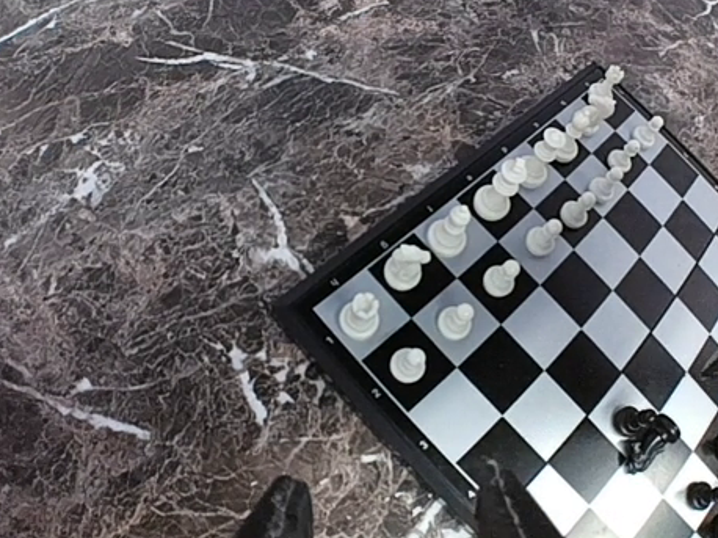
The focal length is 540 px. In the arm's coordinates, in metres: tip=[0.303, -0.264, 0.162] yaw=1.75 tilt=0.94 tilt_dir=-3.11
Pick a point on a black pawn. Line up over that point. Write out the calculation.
Black pawn: at (701, 498)
Spot straight below the gripper: (331, 490)
Gap right in the image ~ 0.186 m
Gap up in the image ~ -0.023 m
Image right, in the arm's axes = (cos(yaw), sin(yaw)) = (cos(1.75), sin(1.75)) = (-0.178, 0.984)
Image up, in the arm's axes = (-sin(yaw), cos(yaw)) = (-0.984, -0.178)
Move = gap right * image right + gap up * image up = 0.186 * (-0.178, 0.984) + (-0.023) * (-0.984, -0.178) = (-0.010, 0.187) m
Target = tip + move = (0.303, -0.264) + (-0.010, 0.187) = (0.293, -0.077) m
Length of the move = sqrt((-0.010)**2 + 0.187**2) = 0.187 m
Lined up before the move (within 0.02 m)? 0.187 >= 0.02, so no
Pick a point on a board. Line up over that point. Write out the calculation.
Board: at (610, 322)
Spot straight below the gripper: (331, 490)
Gap right in the image ~ 0.143 m
Gap up in the image ~ 0.078 m
Image right, in the arm's axes = (cos(yaw), sin(yaw)) = (cos(1.75), sin(1.75)) = (-0.178, 0.984)
Image up, in the arm's axes = (-sin(yaw), cos(yaw)) = (-0.984, -0.178)
Move = gap right * image right + gap up * image up = 0.143 * (-0.178, 0.984) + 0.078 * (-0.984, -0.178) = (-0.102, 0.127) m
Target = tip + move = (0.303, -0.264) + (-0.102, 0.127) = (0.201, -0.137) m
Length of the move = sqrt((-0.102)**2 + 0.127**2) = 0.163 m
Lined up before the move (within 0.02 m)? 0.163 >= 0.02, so no
